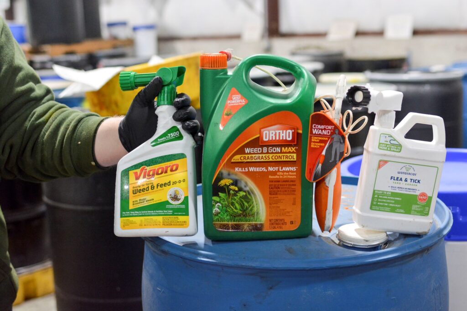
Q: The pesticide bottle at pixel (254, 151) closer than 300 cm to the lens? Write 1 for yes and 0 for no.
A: 1
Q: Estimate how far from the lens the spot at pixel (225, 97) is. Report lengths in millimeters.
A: 1447
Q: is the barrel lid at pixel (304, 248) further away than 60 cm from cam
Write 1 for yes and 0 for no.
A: 1
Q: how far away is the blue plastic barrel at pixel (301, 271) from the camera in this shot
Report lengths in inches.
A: 53.9
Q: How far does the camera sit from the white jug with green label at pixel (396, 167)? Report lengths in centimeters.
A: 142.5
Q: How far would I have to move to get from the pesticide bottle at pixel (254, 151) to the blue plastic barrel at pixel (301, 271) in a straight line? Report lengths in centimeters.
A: 23.2
